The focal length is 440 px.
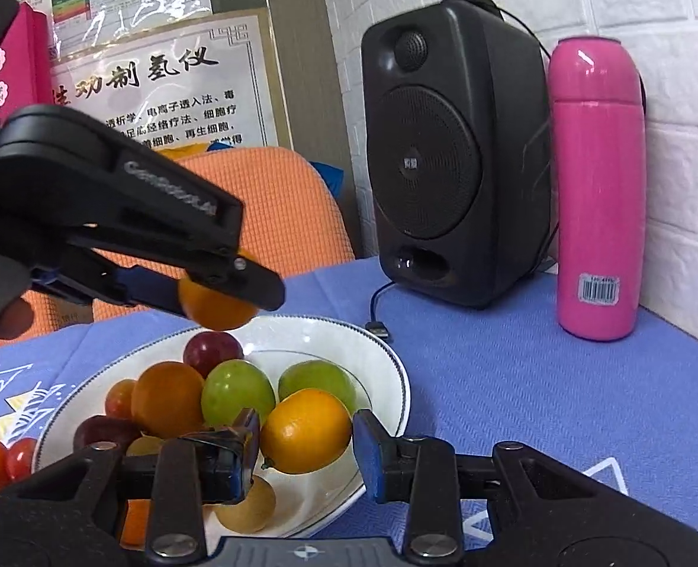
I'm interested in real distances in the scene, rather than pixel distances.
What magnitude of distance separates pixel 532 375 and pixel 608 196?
0.121m

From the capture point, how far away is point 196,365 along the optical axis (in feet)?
0.839

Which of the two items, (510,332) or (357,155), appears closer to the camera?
(510,332)

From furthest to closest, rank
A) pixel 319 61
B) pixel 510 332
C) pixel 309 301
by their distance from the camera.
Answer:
1. pixel 319 61
2. pixel 309 301
3. pixel 510 332

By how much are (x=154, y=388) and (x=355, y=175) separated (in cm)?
89.3

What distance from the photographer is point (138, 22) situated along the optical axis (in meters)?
0.816

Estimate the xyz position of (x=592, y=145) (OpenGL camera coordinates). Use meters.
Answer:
(0.150, 0.086, -0.233)

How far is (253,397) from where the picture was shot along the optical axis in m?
0.199

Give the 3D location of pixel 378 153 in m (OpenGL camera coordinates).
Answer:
(0.025, 0.106, -0.351)

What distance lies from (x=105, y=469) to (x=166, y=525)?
0.024m

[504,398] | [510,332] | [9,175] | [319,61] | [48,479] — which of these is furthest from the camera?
[319,61]

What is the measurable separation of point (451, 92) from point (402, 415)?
0.701 feet

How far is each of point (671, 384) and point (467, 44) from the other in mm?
252

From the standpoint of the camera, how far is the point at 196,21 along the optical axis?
2.796ft

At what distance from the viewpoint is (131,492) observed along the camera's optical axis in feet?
0.254

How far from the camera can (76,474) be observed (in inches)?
2.76

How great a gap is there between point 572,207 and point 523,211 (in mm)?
68

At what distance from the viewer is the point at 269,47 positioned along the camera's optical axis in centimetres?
92.3

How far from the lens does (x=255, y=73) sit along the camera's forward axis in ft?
3.085

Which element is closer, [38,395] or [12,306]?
[12,306]

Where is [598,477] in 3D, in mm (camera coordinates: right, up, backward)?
(118, -87, -167)

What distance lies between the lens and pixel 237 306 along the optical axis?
0.644 feet

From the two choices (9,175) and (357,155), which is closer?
(9,175)
